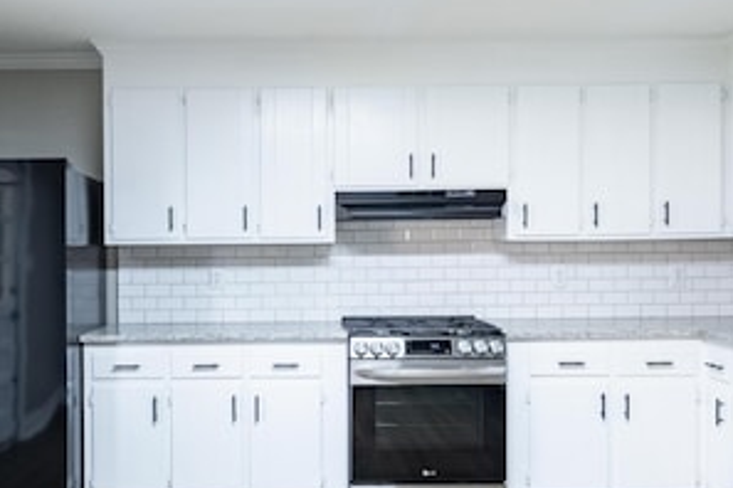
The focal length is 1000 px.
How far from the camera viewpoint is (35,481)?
184 inches

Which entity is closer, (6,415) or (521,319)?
(6,415)

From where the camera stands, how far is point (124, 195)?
5.35 meters

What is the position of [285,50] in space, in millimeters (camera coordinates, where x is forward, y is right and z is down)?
(5393, -426, -1011)

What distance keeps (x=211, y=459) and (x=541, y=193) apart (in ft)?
7.32

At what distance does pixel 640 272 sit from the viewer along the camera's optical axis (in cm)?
570

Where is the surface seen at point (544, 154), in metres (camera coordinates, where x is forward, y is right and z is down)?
(5.39, 0.95, -0.48)

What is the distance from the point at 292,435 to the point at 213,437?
394mm

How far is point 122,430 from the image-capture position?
4964 millimetres

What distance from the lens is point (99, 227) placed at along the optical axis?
5470mm

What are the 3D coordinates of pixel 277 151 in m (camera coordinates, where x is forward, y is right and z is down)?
(5.37, -0.47, -0.48)

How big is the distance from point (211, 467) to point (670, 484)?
2326 mm

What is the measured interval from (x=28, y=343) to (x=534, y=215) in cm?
265

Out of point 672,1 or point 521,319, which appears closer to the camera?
point 672,1

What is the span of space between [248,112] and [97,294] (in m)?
1.26

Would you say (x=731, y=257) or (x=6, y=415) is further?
(x=731, y=257)

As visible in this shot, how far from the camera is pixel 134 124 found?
5.37m

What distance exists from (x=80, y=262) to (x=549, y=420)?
248 centimetres

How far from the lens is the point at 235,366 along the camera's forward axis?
196 inches

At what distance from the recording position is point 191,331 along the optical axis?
5.18m

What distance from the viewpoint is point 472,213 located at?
17.6ft
